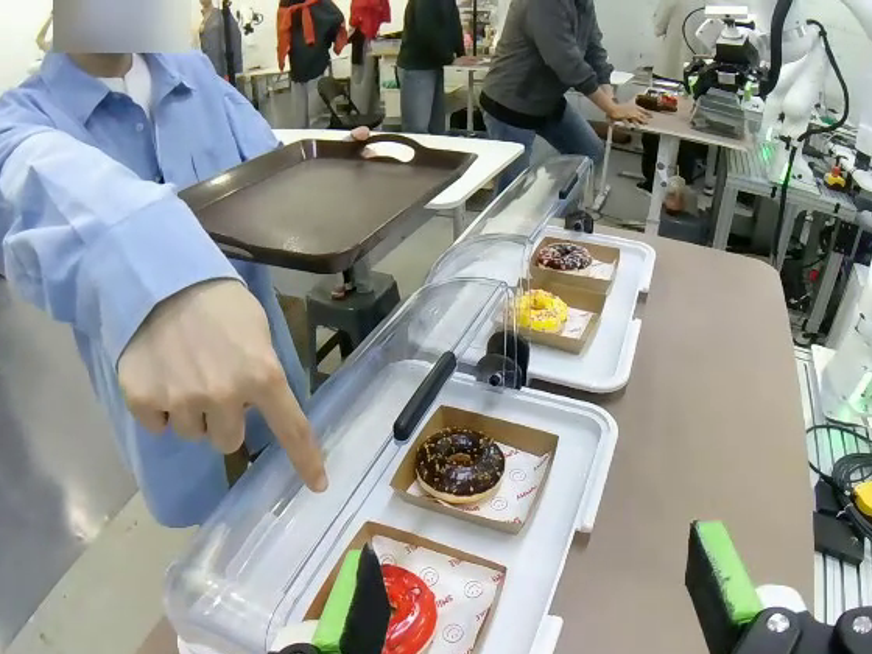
[request] Find the real distance, not the image one, between the chocolate donut near <460, 463> and the red donut near <411, 598>. Roughly is fine. Spell it out.
[reply] One hundred sixty-five millimetres.
[request] Measure the width of the chocolate donut near <460, 463> from the image. Roughly is fine. Spell it out.
[reply] Eighty-nine millimetres.
[request] The chocolate donut near <460, 463> is how far from the camera? Roughly is fine. Spell it out.
[reply] Five hundred seventy-six millimetres.
[request] Which object has the greater depth, the red donut near <411, 598> or the paper box near <528, 447>?
[reply] The paper box.
